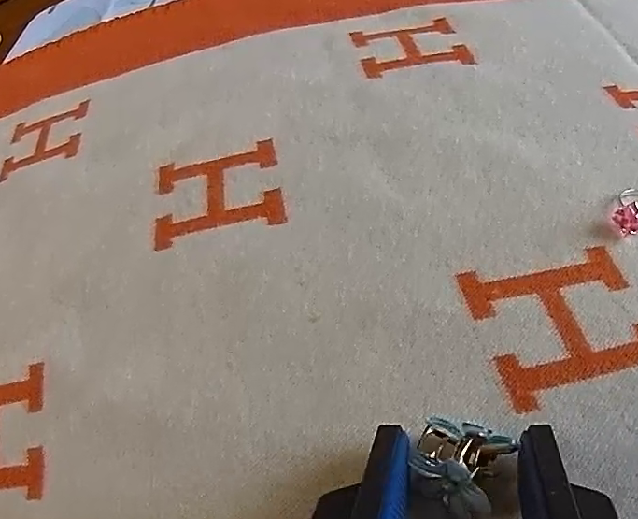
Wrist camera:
Along the viewing direction, how far away is the pink stone at (636, 211)? Don't use digits.

one hundred fifty-two millimetres

Which of the two, the spot at (307, 227) or the spot at (473, 357), is further from the camera?

the spot at (307, 227)

Estimate the true distance between the spot at (321, 468) and the spot at (570, 138). Don't use digits.

one hundred thirty-seven millimetres

Which of the spot at (570, 138) and the spot at (618, 269) is at the front, depth-wise?

the spot at (618, 269)

Depth-wise, the spot at (78, 278) or the spot at (321, 468): which comes first?

the spot at (321, 468)

What depth does the camera see the spot at (201, 330) at? Don't use digits.

one hundred sixty-one millimetres

